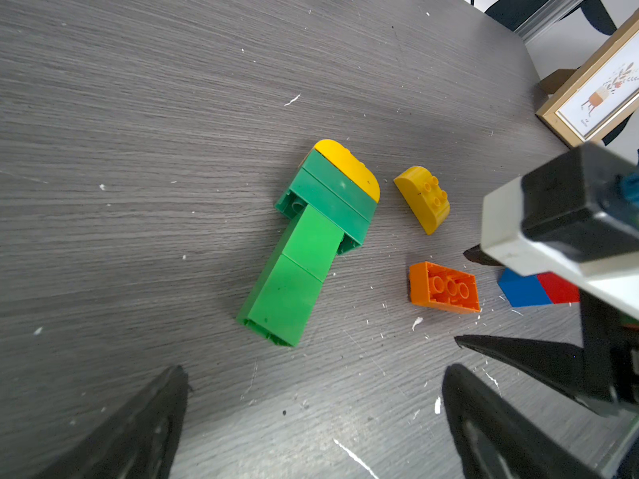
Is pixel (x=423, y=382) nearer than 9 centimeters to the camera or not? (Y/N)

N

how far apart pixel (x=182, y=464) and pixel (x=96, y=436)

approx 9.1 centimeters

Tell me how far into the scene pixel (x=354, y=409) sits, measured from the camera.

Somewhere near 18.5 centimeters.

